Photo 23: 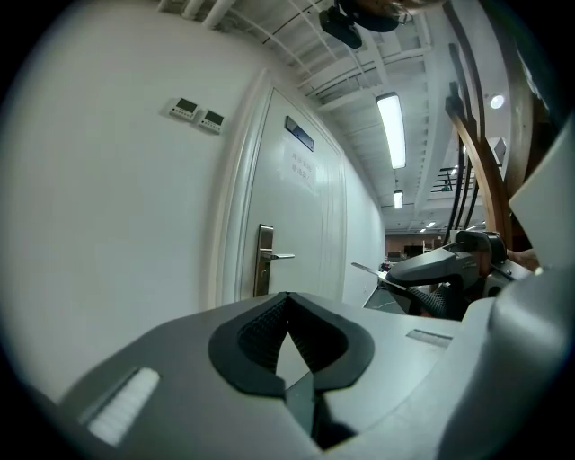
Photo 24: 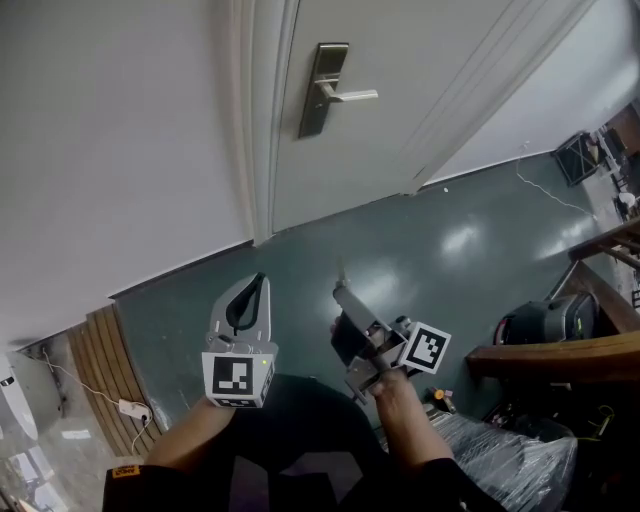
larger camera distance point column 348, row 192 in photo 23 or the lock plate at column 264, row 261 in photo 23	point column 348, row 192 in photo 23
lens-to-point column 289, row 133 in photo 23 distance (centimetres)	68.5
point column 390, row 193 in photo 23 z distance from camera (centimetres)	254.6
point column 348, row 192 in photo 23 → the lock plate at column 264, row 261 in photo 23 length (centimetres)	117.0
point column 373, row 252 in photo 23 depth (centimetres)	229.9
